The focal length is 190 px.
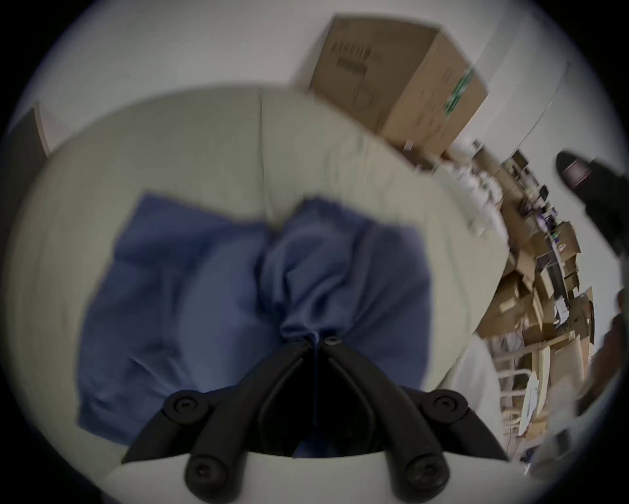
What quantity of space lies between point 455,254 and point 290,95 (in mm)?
759

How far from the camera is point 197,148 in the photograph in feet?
0.861

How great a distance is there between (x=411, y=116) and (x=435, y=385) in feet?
2.361

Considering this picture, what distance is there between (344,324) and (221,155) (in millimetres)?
316

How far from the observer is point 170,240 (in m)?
0.162

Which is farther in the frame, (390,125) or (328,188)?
(390,125)

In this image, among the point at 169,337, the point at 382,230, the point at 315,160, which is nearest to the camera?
the point at 169,337

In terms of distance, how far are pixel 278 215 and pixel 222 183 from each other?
99mm

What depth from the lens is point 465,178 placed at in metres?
0.456

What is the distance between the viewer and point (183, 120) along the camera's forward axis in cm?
30.3

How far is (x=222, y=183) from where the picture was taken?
236mm

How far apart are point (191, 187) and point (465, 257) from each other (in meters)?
0.538

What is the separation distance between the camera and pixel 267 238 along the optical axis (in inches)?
7.72

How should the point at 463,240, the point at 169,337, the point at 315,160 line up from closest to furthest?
the point at 169,337 < the point at 315,160 < the point at 463,240

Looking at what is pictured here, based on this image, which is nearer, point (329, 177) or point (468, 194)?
point (329, 177)

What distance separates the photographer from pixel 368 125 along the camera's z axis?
1.776ft

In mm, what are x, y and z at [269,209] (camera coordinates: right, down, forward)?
(-59, -57, 235)

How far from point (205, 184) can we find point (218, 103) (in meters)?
0.397

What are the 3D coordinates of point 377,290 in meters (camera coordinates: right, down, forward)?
(0.068, 0.040, 0.191)

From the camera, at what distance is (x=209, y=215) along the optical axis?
195 mm

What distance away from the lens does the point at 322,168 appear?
0.317 m

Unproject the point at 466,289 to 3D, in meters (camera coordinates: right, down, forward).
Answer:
(0.292, 0.071, 0.278)

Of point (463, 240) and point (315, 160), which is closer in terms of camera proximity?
point (315, 160)
